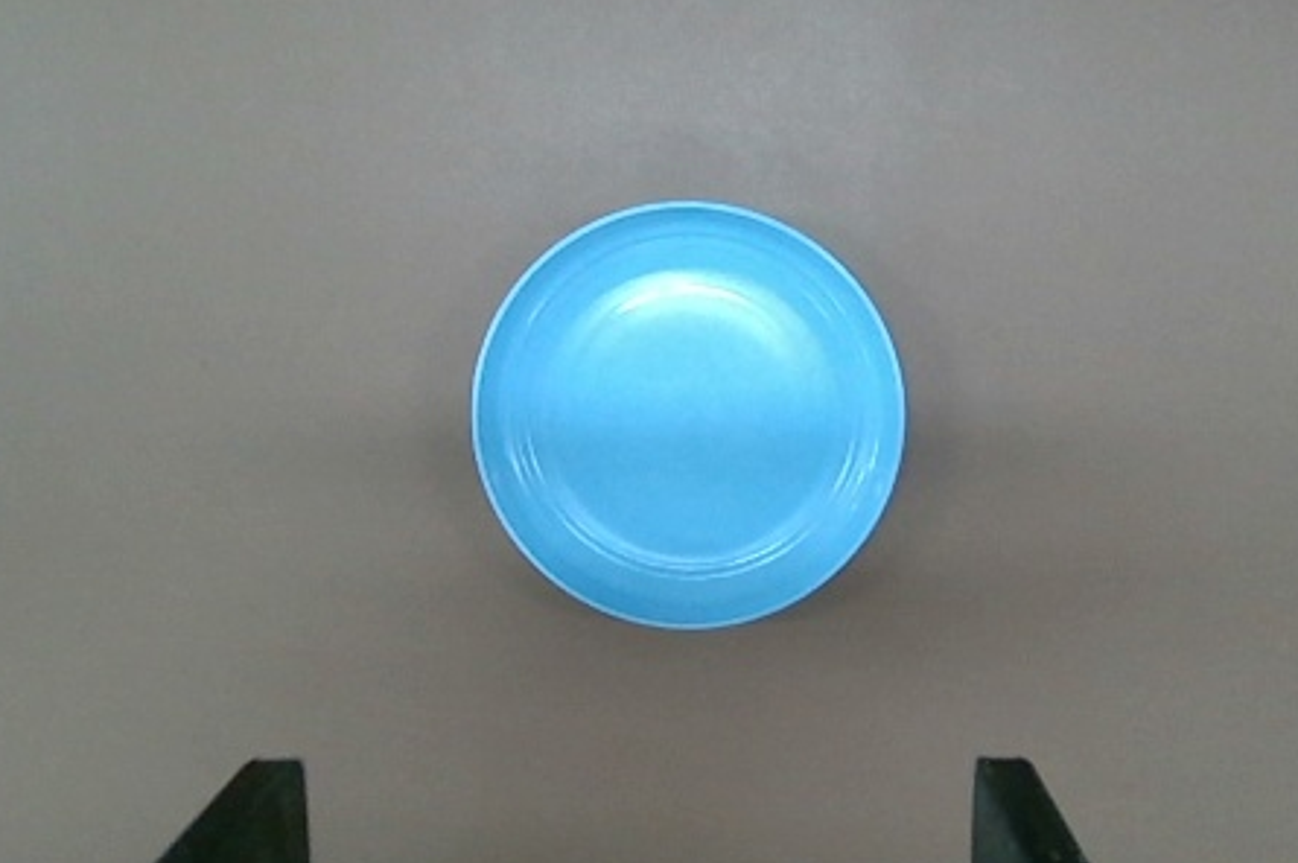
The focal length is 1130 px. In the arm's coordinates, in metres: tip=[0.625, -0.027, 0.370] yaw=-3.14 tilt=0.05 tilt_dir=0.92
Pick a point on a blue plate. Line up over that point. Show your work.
Blue plate: at (689, 400)
Where the gripper would land: (717, 389)
Error right in the picture ≈ -0.013 m
Error up in the picture ≈ -0.005 m
Picture right, in the arm's axes = (cos(yaw), sin(yaw)) = (cos(-3.14), sin(-3.14)) = (-1.000, -0.002)
Picture up, in the arm's axes = (-sin(yaw), cos(yaw)) = (0.002, -1.000)
Move = error right × picture right + error up × picture up = -0.013 × (-1.000, -0.002) + (-0.005) × (0.002, -1.000) = (0.013, 0.005) m
New position = tip + move = (0.625, -0.027) + (0.013, 0.005) = (0.638, -0.022) m
Length of the move = √(0.013² + 0.005²) = 0.014 m
Lined up before moving (within 0.02 m)? 0.014 < 0.02, so yes
